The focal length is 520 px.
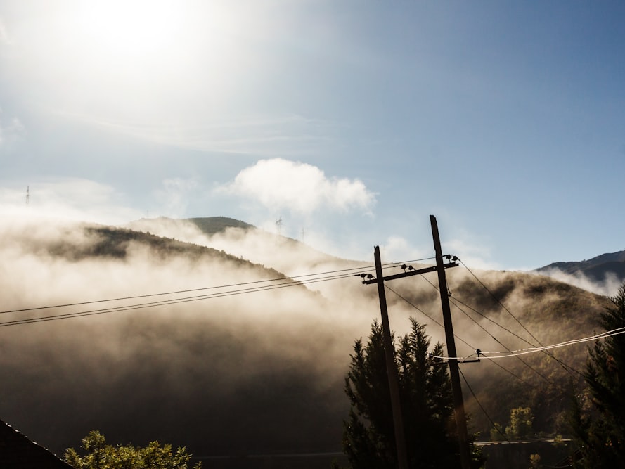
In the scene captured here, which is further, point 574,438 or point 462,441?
point 574,438

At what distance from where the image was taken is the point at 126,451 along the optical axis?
110ft

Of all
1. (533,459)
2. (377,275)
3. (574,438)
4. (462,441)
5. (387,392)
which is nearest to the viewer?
(462,441)

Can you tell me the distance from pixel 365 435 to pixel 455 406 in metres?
14.4

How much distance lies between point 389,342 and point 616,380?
1168 cm

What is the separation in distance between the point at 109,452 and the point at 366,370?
1792 centimetres

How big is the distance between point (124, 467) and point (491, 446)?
50980 millimetres

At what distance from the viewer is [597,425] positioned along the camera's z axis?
923 inches

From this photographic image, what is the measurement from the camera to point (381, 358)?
2989cm

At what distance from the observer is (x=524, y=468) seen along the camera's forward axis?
64723 mm

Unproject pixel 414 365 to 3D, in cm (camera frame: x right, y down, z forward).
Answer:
(633, 819, 3203)

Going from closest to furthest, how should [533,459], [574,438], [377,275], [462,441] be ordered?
[462,441]
[377,275]
[574,438]
[533,459]

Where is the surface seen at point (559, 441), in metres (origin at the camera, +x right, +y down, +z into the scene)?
(31.27, 26.25, 65.25)

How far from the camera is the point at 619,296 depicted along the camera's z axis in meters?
23.8

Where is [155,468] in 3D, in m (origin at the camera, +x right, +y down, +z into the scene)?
(-10.44, 15.64, 34.58)

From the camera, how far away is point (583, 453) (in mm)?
23687

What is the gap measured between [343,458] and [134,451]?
5020cm

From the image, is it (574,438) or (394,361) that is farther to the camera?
(574,438)

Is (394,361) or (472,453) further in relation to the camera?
(472,453)

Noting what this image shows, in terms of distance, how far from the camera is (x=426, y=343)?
3392cm

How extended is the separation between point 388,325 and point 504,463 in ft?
189

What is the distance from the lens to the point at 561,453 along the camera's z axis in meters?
65.8
